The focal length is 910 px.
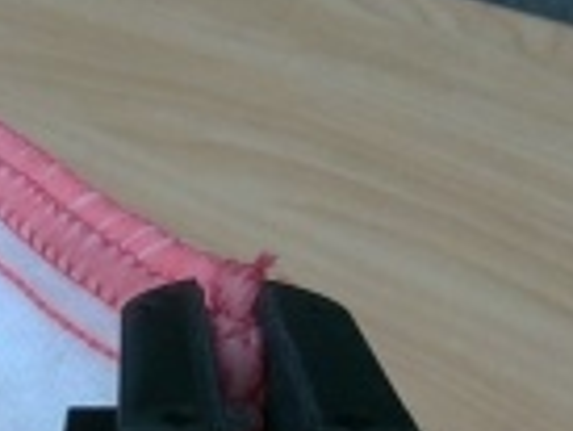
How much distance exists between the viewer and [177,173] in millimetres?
320

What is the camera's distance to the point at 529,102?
34.8 cm

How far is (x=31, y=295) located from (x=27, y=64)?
0.938 feet

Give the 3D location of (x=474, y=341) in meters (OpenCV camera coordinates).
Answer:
(0.052, 0.036, 0.267)

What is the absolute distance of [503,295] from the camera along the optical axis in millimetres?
281

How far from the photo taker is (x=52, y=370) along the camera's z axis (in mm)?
99

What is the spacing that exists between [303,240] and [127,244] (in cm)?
19.7

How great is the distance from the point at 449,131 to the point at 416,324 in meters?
0.090

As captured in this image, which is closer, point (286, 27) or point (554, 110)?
point (554, 110)

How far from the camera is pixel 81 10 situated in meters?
0.399

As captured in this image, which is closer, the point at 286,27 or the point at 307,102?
the point at 307,102

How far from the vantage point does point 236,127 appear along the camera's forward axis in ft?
1.111

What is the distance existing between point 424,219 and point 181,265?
209 millimetres

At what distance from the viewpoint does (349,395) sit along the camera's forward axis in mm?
78

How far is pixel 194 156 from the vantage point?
327 millimetres

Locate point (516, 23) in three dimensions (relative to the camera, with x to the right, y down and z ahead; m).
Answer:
(0.088, -0.074, 0.387)

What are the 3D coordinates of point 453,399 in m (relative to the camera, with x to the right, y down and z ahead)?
(0.044, 0.050, 0.252)

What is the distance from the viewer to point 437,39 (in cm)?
37.9

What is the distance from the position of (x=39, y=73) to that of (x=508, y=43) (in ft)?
0.600

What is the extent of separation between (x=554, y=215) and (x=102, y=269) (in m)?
0.231
